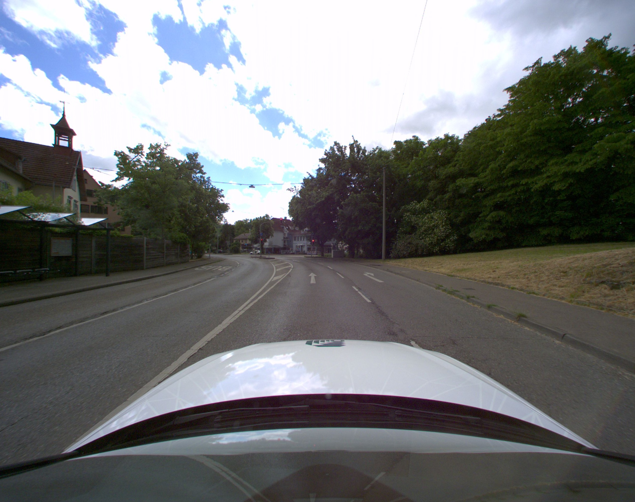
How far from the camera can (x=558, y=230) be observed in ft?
57.0

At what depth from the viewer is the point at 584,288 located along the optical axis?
6223 mm

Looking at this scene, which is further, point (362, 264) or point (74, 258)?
point (362, 264)

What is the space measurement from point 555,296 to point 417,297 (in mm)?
3571

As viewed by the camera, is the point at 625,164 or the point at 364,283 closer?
the point at 364,283

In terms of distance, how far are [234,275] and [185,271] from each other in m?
4.37

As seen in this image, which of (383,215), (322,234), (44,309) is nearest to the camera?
(44,309)

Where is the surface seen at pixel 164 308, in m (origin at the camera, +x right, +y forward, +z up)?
(-4.20, 6.36, -1.57)

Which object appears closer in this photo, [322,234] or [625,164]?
[625,164]

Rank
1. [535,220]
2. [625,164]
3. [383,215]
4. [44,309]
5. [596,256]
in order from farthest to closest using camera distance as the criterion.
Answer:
[383,215]
[535,220]
[625,164]
[596,256]
[44,309]

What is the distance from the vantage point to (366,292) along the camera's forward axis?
822cm

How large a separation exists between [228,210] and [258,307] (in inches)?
2207

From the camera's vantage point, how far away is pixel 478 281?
997cm

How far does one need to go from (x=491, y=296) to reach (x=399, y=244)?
18.1m

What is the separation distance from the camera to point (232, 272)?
666 inches

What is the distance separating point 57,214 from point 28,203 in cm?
112

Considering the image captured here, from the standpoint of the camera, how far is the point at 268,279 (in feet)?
39.9

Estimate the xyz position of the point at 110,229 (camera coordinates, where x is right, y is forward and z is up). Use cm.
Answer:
(-1023, 1149, 94)

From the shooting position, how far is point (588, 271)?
6737 mm

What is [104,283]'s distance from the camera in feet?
31.3

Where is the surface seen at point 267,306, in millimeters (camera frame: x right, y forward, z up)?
(-1454, 6372, -1506)

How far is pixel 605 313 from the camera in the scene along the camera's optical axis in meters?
5.02

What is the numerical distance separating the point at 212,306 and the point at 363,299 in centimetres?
434
